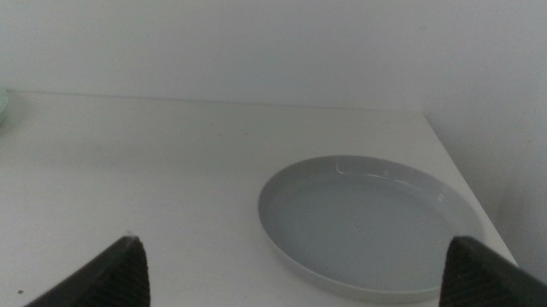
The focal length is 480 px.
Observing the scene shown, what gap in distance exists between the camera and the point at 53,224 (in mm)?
392

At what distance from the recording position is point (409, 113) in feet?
2.121

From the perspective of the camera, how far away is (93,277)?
0.093 metres

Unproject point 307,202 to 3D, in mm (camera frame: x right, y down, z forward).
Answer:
(30, 44, 438)

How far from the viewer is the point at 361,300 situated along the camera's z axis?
1.124 ft

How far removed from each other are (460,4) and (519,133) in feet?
0.669

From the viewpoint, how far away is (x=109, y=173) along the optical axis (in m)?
0.463

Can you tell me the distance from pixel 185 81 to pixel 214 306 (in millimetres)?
359

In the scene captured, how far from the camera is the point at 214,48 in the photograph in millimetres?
601

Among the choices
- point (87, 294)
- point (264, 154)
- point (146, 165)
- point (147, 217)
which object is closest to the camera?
point (87, 294)

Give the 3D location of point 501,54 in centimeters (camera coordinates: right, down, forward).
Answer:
(28.6, -12.4, 60.8)

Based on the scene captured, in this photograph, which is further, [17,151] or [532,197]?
[532,197]

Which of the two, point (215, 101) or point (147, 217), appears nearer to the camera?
point (147, 217)

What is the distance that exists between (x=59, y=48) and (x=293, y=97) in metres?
0.301

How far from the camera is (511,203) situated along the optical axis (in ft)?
2.206

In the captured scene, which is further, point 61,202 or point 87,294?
point 61,202

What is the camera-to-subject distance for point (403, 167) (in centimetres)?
47.3

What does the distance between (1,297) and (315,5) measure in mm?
438

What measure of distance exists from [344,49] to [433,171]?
190 millimetres

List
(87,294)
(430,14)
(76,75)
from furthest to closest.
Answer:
(76,75) > (430,14) > (87,294)

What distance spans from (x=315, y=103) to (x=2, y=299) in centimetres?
42.7

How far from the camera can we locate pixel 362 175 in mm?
478

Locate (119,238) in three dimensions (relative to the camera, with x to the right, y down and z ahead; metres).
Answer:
(-0.122, 0.067, 0.384)
